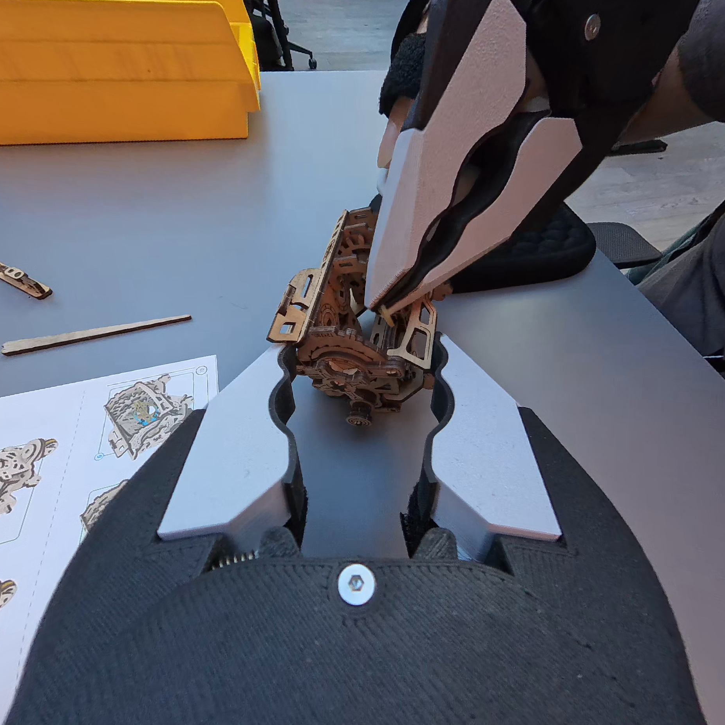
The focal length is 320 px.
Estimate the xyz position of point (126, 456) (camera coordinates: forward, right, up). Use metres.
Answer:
(0.159, -0.118, -0.047)

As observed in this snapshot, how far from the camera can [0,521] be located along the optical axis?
0.463 feet

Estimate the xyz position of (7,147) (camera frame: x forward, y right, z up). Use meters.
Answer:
(0.321, -0.352, 0.214)

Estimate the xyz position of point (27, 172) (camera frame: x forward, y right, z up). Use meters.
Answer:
(0.297, -0.308, 0.175)

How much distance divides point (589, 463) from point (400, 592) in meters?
0.170

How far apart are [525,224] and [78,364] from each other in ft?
0.822

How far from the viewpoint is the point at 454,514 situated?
0.067m

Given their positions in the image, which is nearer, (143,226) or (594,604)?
(594,604)

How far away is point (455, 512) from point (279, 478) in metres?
0.039

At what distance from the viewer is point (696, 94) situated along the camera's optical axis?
242 mm

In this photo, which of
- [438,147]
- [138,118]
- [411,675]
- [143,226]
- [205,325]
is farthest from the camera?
[138,118]

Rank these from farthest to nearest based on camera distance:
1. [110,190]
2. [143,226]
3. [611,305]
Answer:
1. [110,190]
2. [143,226]
3. [611,305]

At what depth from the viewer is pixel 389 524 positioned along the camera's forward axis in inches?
5.88

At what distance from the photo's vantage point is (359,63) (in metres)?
2.706

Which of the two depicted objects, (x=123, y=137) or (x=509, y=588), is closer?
(x=509, y=588)

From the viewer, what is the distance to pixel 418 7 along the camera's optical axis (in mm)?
140

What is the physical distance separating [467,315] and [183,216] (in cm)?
24.9

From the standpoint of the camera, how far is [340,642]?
0.044m

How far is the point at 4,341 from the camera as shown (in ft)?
0.642

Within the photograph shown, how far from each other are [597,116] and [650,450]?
0.170 m

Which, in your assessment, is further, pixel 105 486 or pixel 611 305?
pixel 611 305

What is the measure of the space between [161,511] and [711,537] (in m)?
0.236

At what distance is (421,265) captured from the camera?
0.421ft
